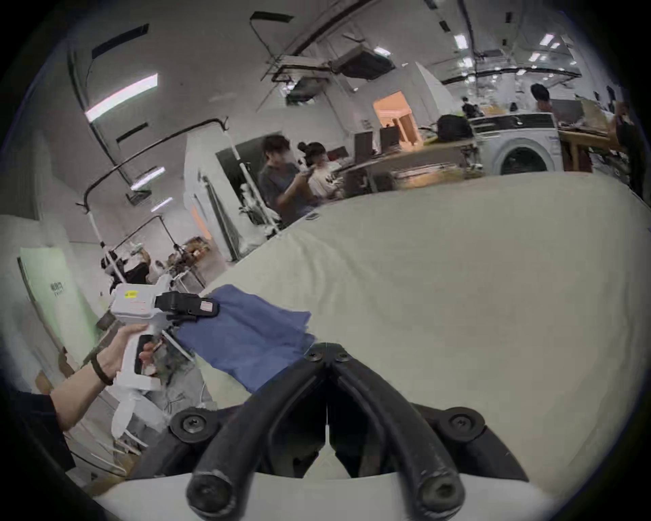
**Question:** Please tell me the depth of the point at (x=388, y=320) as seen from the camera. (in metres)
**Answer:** 0.265 metres

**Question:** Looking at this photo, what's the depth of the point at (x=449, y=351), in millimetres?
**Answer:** 181 millimetres

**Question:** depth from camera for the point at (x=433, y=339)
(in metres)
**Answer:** 0.205 metres

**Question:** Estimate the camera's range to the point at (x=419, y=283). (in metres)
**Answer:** 0.298 metres

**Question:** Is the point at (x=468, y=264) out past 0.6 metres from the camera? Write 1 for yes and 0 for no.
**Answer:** 0

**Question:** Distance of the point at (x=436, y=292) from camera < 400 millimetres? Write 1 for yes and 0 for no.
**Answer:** 1

